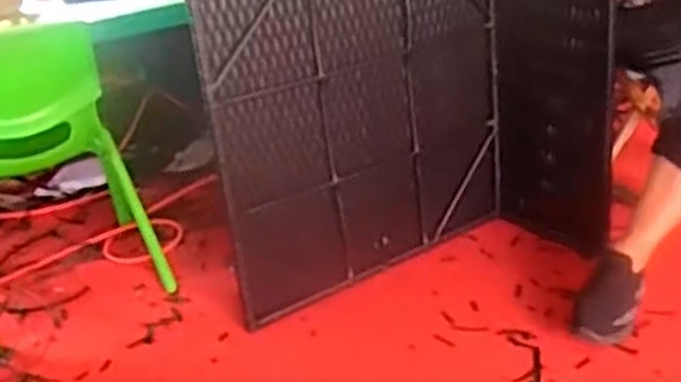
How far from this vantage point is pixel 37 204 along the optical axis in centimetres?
219.1

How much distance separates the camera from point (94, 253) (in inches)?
75.09

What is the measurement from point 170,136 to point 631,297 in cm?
132.8

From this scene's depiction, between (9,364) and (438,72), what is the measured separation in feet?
3.026

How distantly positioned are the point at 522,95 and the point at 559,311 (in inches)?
17.11

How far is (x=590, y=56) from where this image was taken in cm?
150.4

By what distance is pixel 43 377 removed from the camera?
1483 mm

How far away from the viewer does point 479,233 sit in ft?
5.889

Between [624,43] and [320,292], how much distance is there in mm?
719

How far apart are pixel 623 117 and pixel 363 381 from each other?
91.8 centimetres

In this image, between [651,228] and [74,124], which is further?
[74,124]

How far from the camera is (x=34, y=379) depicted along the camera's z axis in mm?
1484

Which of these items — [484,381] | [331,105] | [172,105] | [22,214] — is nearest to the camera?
[484,381]

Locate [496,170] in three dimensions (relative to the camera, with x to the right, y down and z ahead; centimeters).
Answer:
(31.7, -4.2, 177.5)

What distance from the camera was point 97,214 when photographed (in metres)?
2.120

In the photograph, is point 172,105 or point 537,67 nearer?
point 537,67

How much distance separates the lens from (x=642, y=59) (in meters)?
1.590

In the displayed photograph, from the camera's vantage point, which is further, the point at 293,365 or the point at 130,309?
the point at 130,309

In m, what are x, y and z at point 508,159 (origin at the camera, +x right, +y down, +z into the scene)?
(0.338, -0.063, 1.762)

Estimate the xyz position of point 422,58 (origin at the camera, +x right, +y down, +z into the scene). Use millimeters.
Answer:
(151, -244, 1622)

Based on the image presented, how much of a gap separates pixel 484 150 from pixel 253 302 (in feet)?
1.836

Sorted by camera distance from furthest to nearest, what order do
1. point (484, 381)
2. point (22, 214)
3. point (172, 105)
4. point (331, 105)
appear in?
point (172, 105) > point (22, 214) > point (331, 105) > point (484, 381)

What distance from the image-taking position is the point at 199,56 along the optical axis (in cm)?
134.4
